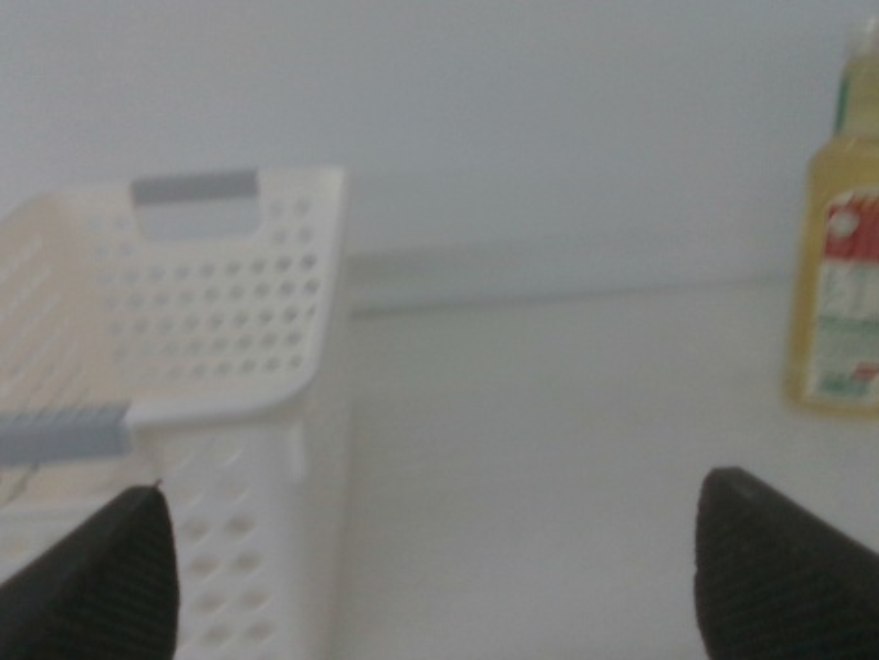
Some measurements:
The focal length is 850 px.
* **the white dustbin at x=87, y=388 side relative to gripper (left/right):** left
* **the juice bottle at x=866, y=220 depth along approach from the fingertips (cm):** 31.6
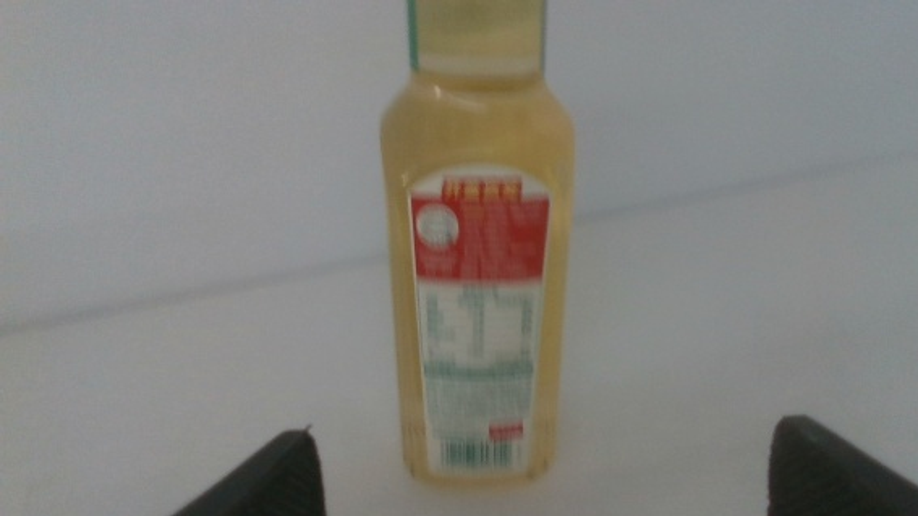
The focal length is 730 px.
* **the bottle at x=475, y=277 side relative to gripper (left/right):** left
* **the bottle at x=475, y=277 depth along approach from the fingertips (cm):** 11.4
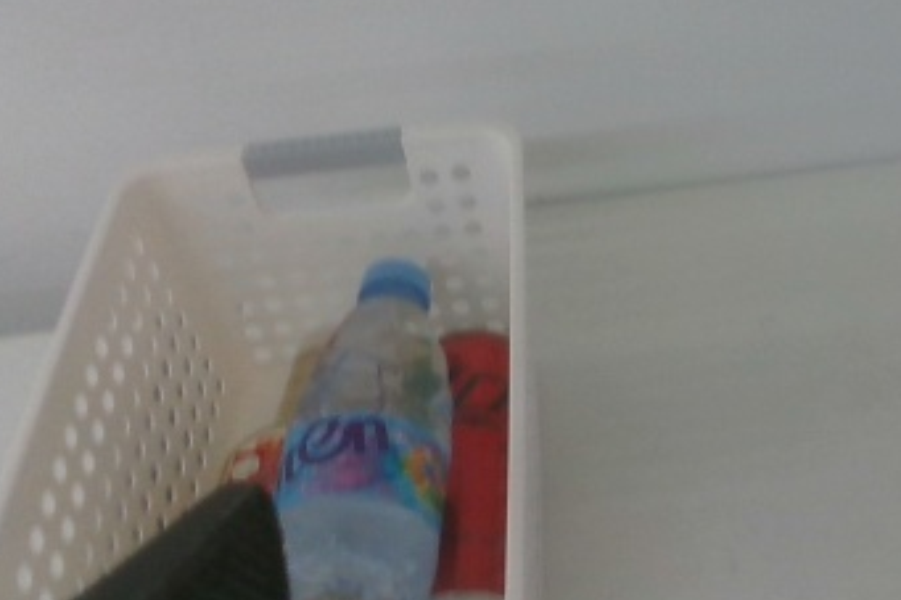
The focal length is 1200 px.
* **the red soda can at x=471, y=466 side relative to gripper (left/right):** left
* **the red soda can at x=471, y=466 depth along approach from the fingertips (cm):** 32.6
